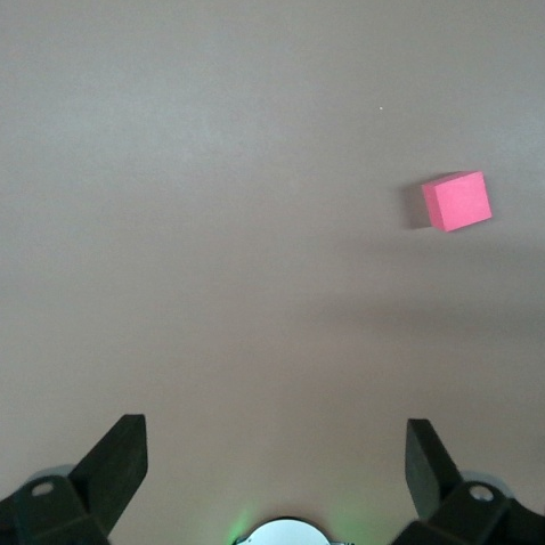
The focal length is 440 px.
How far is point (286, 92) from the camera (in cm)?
56.6
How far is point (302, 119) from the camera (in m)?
0.573
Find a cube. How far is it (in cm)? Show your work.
Position in the image: (456, 197)
Opposite edges: (450, 174), (464, 226)
Size in pixels = √((464 - 450)² + (226 - 174)²) = 54 px
True size ≈ 6.6 cm
Depth = focal length · true size / size in pixels = 440 · 6.6 / 54 = 53.8 cm
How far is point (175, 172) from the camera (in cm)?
58.8
